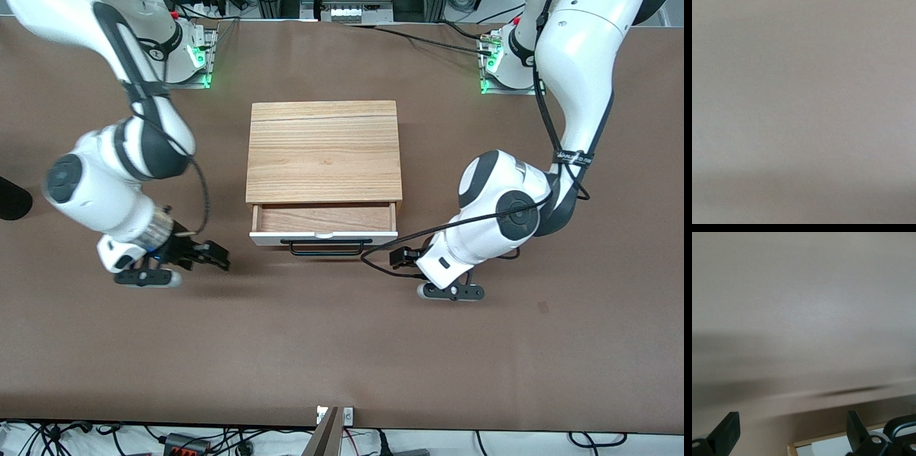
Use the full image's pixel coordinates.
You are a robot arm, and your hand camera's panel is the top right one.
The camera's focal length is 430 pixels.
1. Let me know the depth of pixel (796, 1).
39.1cm.
2. please estimate depth for pixel (753, 139)
40.1cm.
3. distance camera pixel (847, 92)
36.2cm.
